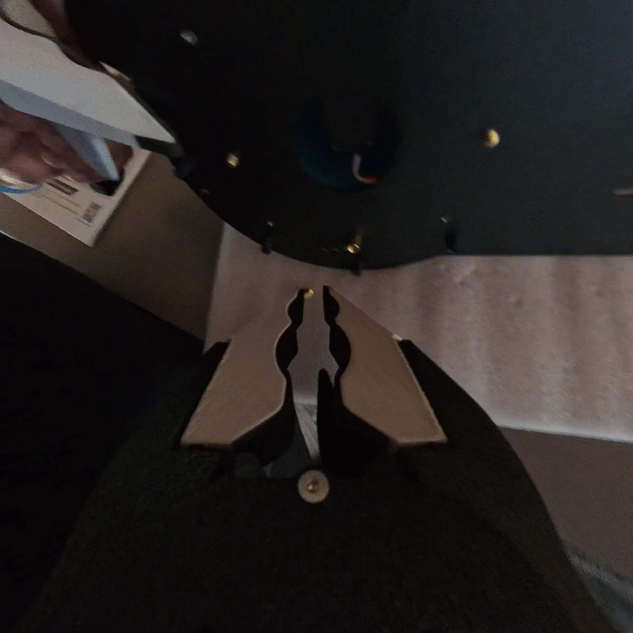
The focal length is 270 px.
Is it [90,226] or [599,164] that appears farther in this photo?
[90,226]

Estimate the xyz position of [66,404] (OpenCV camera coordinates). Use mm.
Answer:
(-145, 51, 155)

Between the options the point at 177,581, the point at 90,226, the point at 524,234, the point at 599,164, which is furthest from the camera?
the point at 90,226

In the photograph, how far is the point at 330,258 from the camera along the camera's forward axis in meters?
0.17

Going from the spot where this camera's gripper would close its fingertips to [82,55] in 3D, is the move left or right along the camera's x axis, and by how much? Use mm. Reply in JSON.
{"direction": "left", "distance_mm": 126}

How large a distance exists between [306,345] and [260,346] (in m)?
0.08

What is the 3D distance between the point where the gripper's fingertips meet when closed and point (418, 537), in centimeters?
12.1

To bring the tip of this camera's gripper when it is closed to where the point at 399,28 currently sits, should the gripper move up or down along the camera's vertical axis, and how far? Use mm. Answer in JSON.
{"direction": "up", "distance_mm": 63}

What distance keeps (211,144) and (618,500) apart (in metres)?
0.23

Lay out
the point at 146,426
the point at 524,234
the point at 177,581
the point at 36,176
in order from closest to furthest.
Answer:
the point at 177,581 → the point at 146,426 → the point at 524,234 → the point at 36,176

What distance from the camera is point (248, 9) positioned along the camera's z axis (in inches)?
2.88

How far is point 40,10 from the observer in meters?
0.13

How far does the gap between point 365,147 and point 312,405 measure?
0.14 metres

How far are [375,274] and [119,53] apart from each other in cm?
18.7

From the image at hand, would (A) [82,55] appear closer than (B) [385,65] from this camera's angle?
No

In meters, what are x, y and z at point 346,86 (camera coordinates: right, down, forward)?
(0.010, -0.075, 0.086)

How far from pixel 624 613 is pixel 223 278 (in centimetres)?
26.7

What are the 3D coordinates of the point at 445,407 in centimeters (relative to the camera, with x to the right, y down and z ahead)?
(3.5, 2.4, 7.1)

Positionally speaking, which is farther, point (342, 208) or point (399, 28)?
point (342, 208)

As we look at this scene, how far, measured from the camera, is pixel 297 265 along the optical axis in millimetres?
186

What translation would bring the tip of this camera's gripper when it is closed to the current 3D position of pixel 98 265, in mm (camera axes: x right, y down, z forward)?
(-206, -33, 99)

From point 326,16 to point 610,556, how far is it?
0.736 ft

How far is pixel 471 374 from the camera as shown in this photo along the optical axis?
0.460ft

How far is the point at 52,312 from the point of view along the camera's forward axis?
17.3 centimetres

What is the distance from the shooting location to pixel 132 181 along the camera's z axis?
0.27 meters

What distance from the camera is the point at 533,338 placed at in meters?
0.14

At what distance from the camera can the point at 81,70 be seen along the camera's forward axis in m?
0.09
